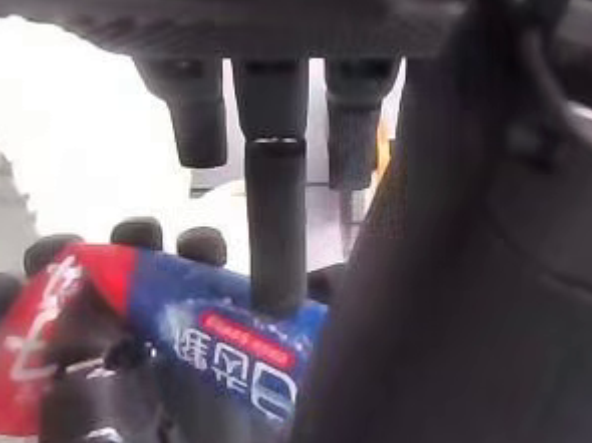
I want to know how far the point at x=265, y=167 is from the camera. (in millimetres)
Around 130 mm
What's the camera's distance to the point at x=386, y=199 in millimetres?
Around 71 mm
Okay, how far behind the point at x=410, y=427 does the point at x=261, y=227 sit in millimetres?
Around 61 mm
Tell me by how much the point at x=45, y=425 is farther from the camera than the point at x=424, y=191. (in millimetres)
Around 63 mm
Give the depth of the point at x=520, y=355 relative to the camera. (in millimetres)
Around 60 mm
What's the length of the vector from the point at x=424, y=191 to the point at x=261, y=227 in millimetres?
Around 71 mm
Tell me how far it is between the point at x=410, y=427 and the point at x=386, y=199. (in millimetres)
Around 26 mm
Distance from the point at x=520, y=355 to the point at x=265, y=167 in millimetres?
Around 80 mm
